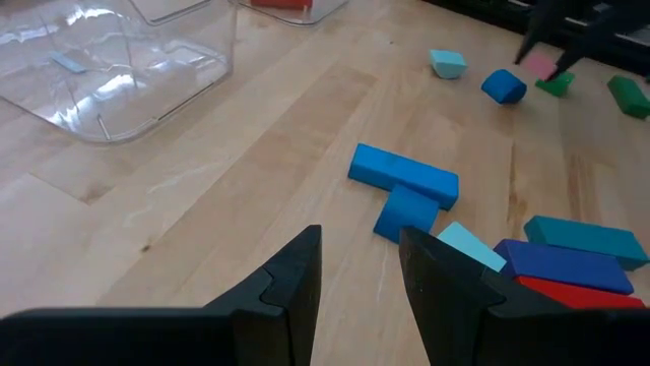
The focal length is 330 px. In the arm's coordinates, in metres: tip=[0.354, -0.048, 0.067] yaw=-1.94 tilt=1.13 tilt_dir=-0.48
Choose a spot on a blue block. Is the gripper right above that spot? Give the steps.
Blue block: pixel (382, 169)
Going straight down, the gripper lands at: (315, 327)
Gap right in the image ≈ 0.040 m
Gap up in the image ≈ 0.101 m
Image right, in the arm's axes = (cos(yaw), sin(yaw)) = (cos(-1.94), sin(-1.94)) = (-0.361, -0.933)
Image up, in the arm's axes = (-sin(yaw), cos(yaw)) = (0.933, -0.361)
Move = gap right × image right + gap up × image up = 0.040 × (-0.361, -0.933) + 0.101 × (0.933, -0.361) = (0.080, -0.074) m
Goal = tip + move = (0.354, -0.048) + (0.080, -0.074) = (0.434, -0.122) m
Length of the move = √(0.080² + (-0.074)²) = 0.109 m
Lined up (within 0.02 m)? 0.109 ≥ 0.02, so no
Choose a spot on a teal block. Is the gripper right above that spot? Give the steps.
Teal block: pixel (457, 237)
Going straight down, the gripper lands at: (315, 327)
Gap right in the image ≈ 0.079 m
Gap up in the image ≈ 0.049 m
Image right, in the arm's axes = (cos(yaw), sin(yaw)) = (cos(-1.94), sin(-1.94)) = (-0.361, -0.933)
Image up, in the arm's axes = (-sin(yaw), cos(yaw)) = (0.933, -0.361)
Move = gap right × image right + gap up × image up = 0.079 × (-0.361, -0.933) + 0.049 × (0.933, -0.361) = (0.017, -0.091) m
Goal = tip + move = (0.354, -0.048) + (0.017, -0.091) = (0.371, -0.139) m
Length of the move = √(0.017² + (-0.091)²) = 0.093 m
Lined up (within 0.02 m)? 0.093 ≥ 0.02, so no
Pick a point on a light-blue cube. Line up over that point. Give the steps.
Light-blue cube: pixel (448, 60)
Going straight down, the gripper lands at: (315, 327)
Gap right in the image ≈ 0.131 m
Gap up in the image ≈ 0.277 m
Image right, in the arm's axes = (cos(yaw), sin(yaw)) = (cos(-1.94), sin(-1.94)) = (-0.361, -0.933)
Image up, in the arm's axes = (-sin(yaw), cos(yaw)) = (0.933, -0.361)
Move = gap right × image right + gap up × image up = 0.131 × (-0.361, -0.933) + 0.277 × (0.933, -0.361) = (0.211, -0.222) m
Goal = tip + move = (0.354, -0.048) + (0.211, -0.222) = (0.565, -0.270) m
Length of the move = √(0.211² + (-0.222)²) = 0.306 m
Lined up already (within 0.02 m)? 0.306 ≥ 0.02, so no
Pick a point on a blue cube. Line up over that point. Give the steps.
Blue cube: pixel (504, 86)
Going straight down, the gripper lands at: (315, 327)
Gap right in the image ≈ 0.186 m
Gap up in the image ≈ 0.246 m
Image right, in the arm's axes = (cos(yaw), sin(yaw)) = (cos(-1.94), sin(-1.94)) = (-0.361, -0.933)
Image up, in the arm's axes = (-sin(yaw), cos(yaw)) = (0.933, -0.361)
Move = gap right × image right + gap up × image up = 0.186 × (-0.361, -0.933) + 0.246 × (0.933, -0.361) = (0.162, -0.262) m
Goal = tip + move = (0.354, -0.048) + (0.162, -0.262) = (0.516, -0.310) m
Length of the move = √(0.162² + (-0.262)²) = 0.308 m
Lined up already (within 0.02 m)? 0.308 ≥ 0.02, so no
